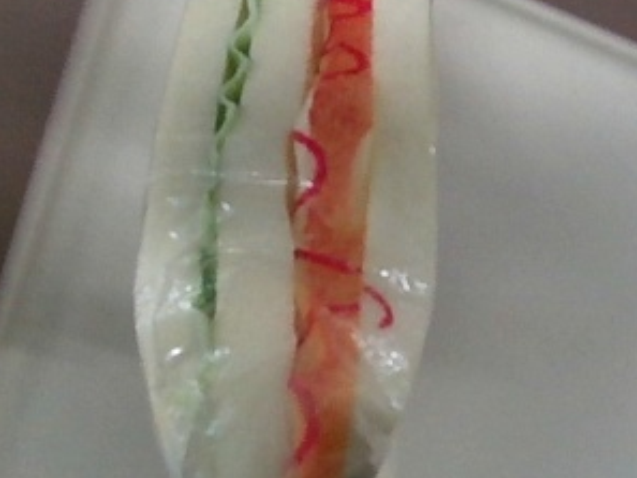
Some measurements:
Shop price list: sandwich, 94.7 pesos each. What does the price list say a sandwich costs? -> 94.7 pesos
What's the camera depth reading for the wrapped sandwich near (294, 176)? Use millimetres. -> 135
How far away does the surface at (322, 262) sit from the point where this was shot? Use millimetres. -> 131
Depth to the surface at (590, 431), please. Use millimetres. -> 309
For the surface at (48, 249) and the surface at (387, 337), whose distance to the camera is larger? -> surface at (48, 249)
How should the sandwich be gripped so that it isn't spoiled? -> Gently, without squeezing it
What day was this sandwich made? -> Can't tell from the photo
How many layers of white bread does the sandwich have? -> Three
